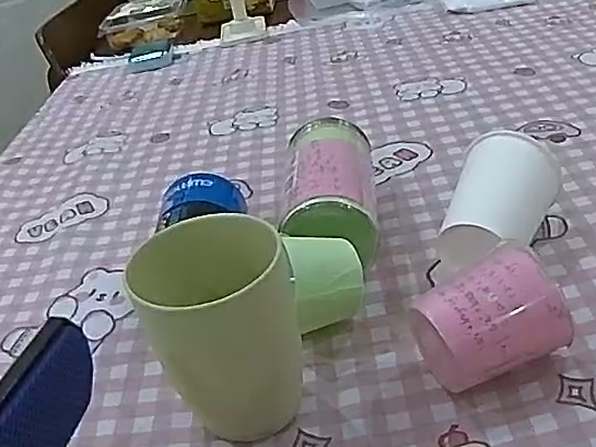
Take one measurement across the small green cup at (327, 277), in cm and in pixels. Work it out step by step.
Actual size ≈ 5.3 cm
Opposite edges: (319, 238), (337, 324)
Size in pixels = √((337 − 319)² + (324 − 238)²) = 88 px
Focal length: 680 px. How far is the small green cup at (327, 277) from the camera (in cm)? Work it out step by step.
Distance from the camera = focal length × actual size / size in pixels = 680 × 5.3 / 88 = 41.0 cm
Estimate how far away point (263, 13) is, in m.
1.137
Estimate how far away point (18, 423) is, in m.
0.082
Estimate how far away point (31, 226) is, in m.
0.578
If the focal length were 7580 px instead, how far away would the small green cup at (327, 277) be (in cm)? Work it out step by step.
Distance from the camera = focal length × actual size / size in pixels = 7580 × 5.3 / 88 = 456.5 cm
